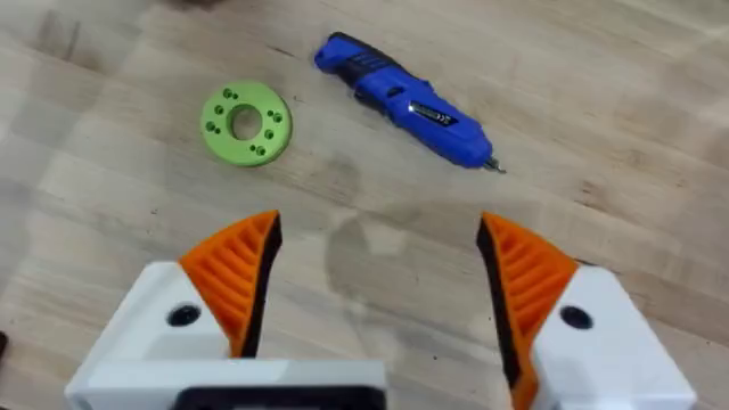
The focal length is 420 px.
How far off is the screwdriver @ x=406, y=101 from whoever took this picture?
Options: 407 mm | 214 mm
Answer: 407 mm
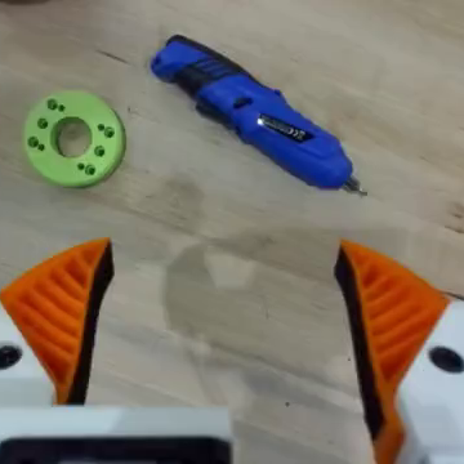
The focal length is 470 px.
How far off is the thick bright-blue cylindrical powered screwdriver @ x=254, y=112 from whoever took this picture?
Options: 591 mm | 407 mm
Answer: 407 mm
